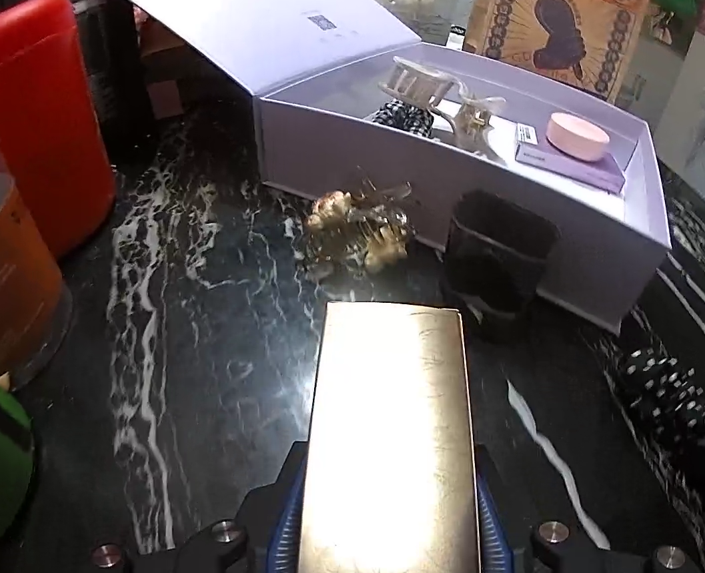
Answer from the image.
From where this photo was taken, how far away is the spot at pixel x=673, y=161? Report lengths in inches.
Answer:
50.6 in.
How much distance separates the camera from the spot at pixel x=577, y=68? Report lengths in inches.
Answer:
12.4 in.
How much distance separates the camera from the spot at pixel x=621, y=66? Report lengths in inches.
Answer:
11.8 in.
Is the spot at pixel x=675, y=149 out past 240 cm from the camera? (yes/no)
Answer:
No.
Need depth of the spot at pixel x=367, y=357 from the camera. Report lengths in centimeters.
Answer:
10.4 cm.
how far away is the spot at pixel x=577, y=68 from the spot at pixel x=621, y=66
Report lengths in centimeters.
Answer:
5.0 cm.
